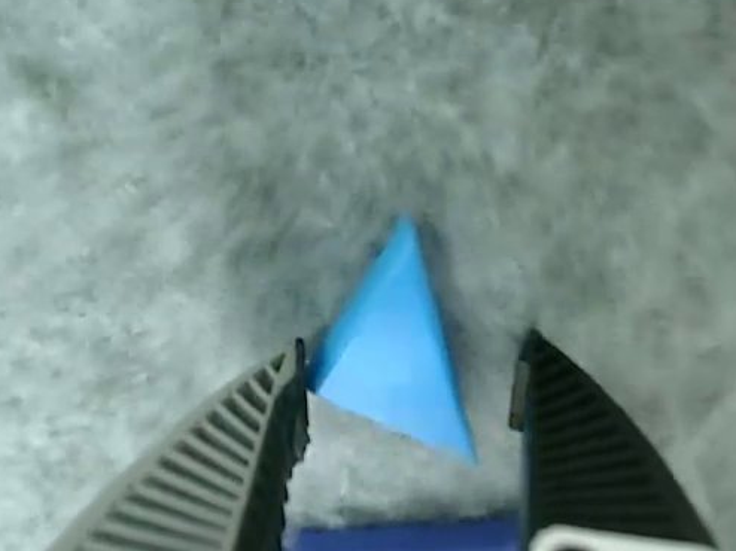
Measured from the camera, the light blue triangle at pixel 397,341 is 0.109 meters away.
Measured from the camera, the point at 277,140 is 0.101 meters away.
Measured from the camera, the point at 465,498 is 0.143 meters away.
Measured from the camera, the point at 198,130 is 0.100 meters away.
Measured from the camera, the point at 429,300 is 0.108 meters away.
